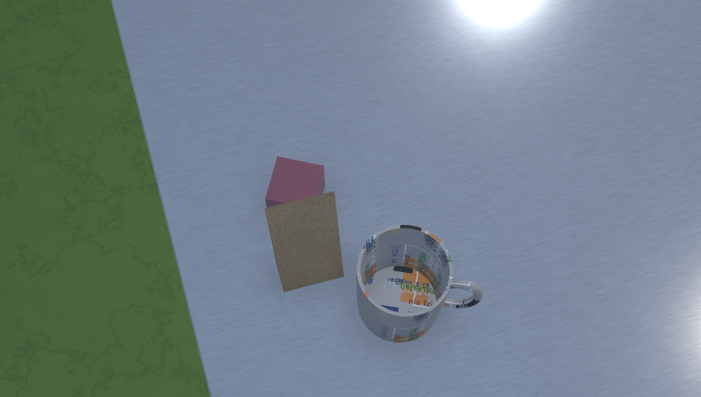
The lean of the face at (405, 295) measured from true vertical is 90°.
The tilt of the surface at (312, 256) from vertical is 12°.
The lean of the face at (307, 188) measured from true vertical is 90°.
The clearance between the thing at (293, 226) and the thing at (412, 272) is 2.3 cm.
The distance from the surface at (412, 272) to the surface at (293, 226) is 17.9 cm.
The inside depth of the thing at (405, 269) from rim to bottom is 11.3 cm.
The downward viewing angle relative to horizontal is 66°.
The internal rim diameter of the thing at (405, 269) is 9.2 cm.
